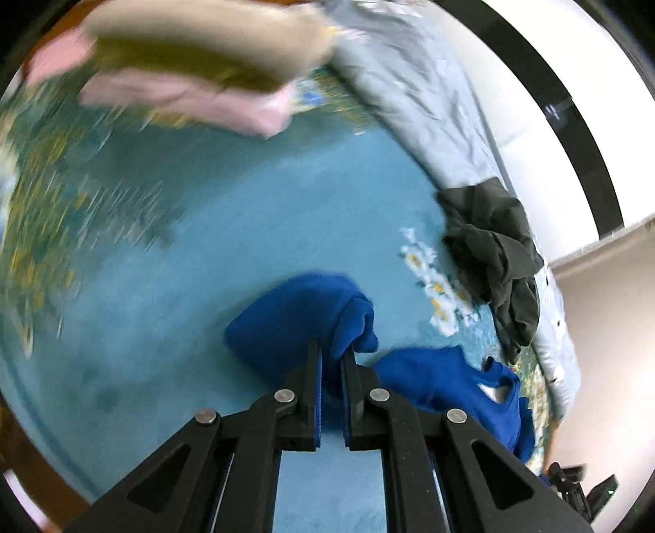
- Would the spot at (468,234) be more than 500 millimetres from the camera in this shot? Reply YES or NO.
- NO
- How much extra depth does the spot at (529,238) have over the bedspread near (205,230)? Use mm. Don't use digits.
- One hundred forty-two millimetres
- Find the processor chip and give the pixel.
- No processor chip in view
